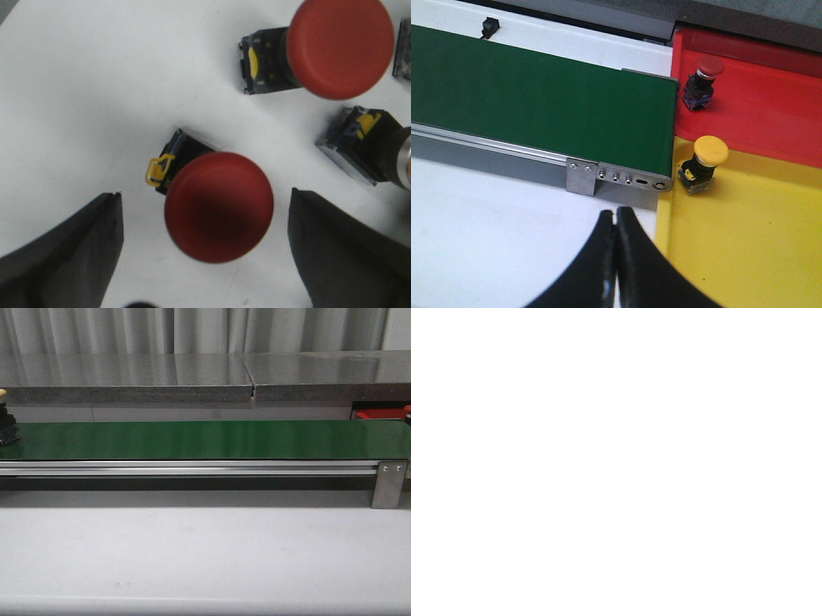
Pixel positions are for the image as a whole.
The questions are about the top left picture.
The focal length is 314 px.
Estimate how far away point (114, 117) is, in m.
0.172
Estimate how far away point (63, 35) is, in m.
0.163
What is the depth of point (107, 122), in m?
0.172
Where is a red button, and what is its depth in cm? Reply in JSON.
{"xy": [218, 206], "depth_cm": 10.6}
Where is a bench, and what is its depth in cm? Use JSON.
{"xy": [96, 96], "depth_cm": 16.9}
